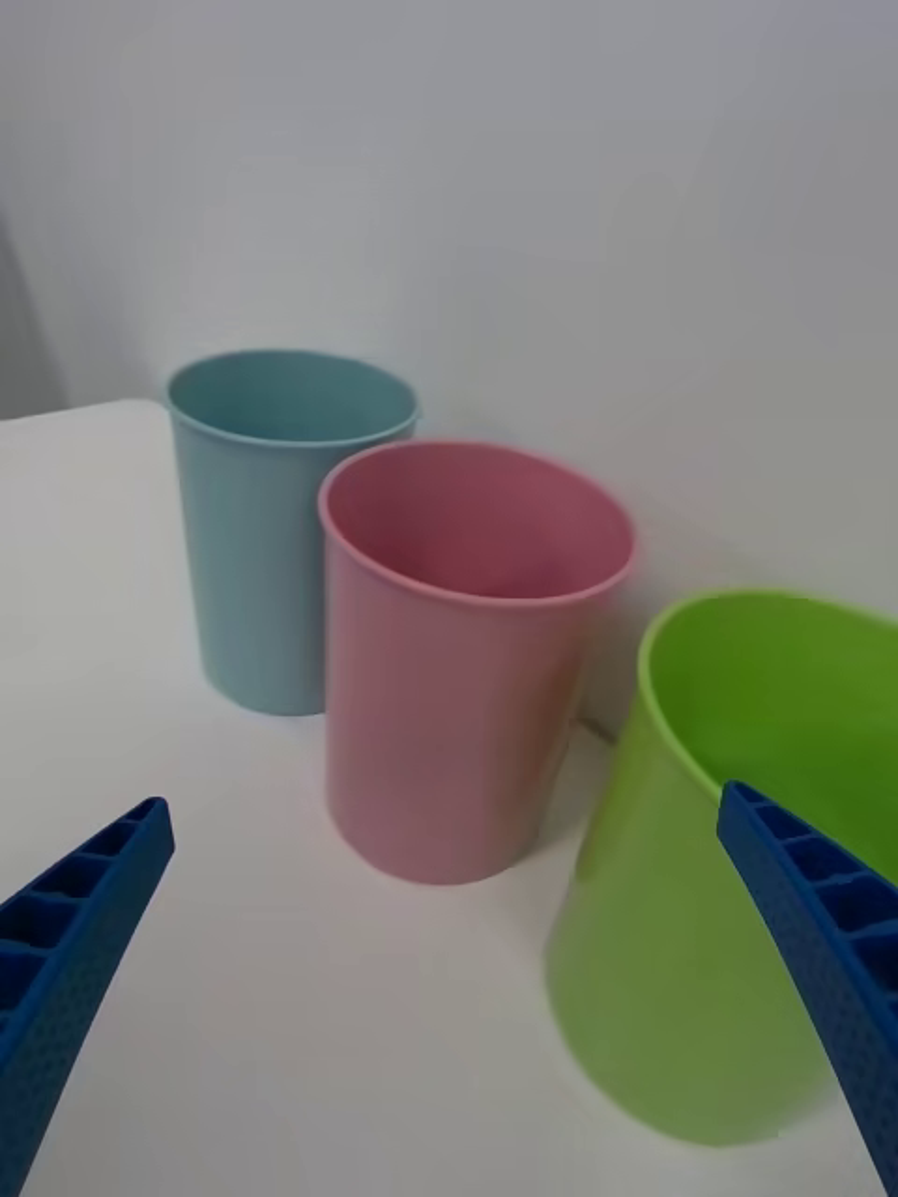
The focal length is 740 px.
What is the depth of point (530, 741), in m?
0.386
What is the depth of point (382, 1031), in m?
0.375
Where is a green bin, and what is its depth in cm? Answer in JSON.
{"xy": [695, 973], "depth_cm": 28.4}
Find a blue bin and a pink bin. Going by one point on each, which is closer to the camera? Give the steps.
Blue bin: pixel (279, 543), depth: about 45.7 cm
Pink bin: pixel (459, 692), depth: about 34.9 cm
Compare the depths: 34.9 < 45.7
Closer to the camera: pink bin
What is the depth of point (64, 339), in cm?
102.7
